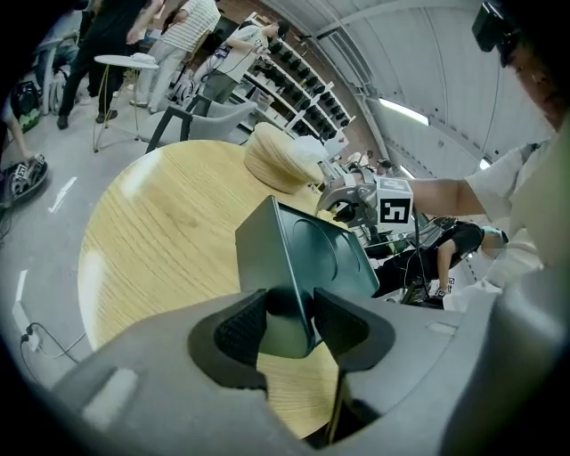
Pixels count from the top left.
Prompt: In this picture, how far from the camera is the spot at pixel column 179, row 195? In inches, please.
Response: It's 5.5 in away.

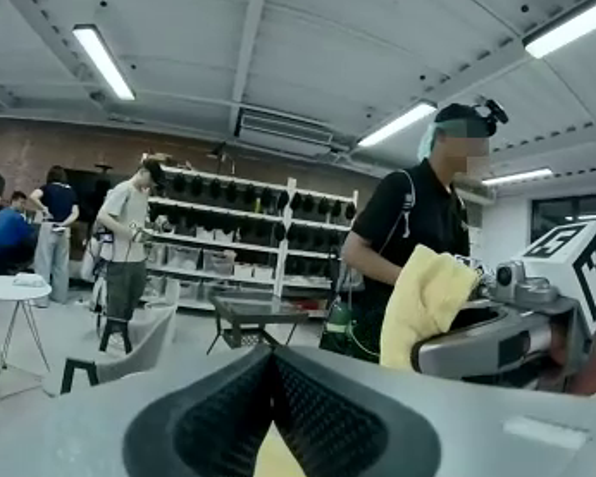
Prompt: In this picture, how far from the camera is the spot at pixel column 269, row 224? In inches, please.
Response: It's 140.6 in away.

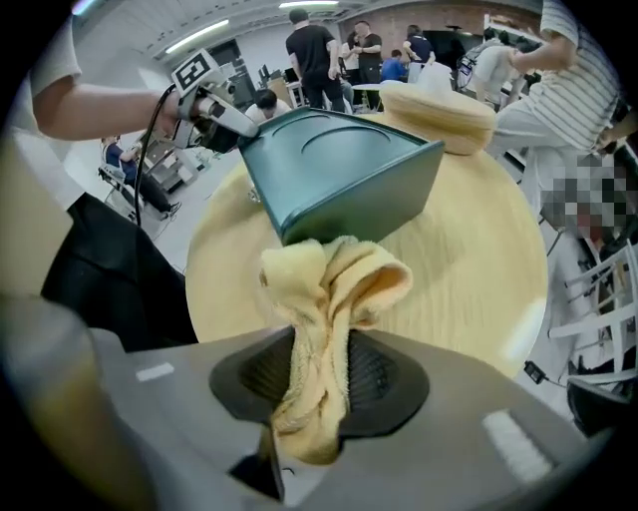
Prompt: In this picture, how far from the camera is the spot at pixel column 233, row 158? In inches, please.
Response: It's 86.4 in away.

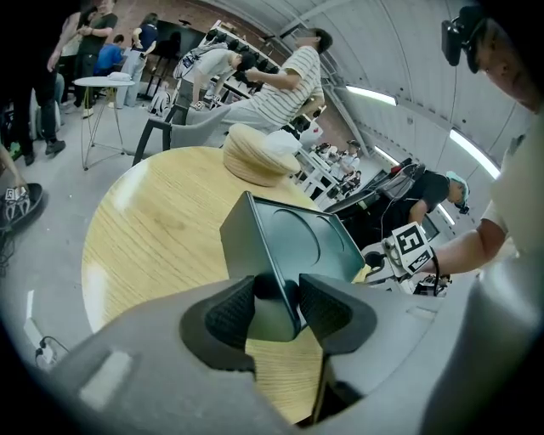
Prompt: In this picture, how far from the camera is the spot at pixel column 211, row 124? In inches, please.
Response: It's 22.4 in away.

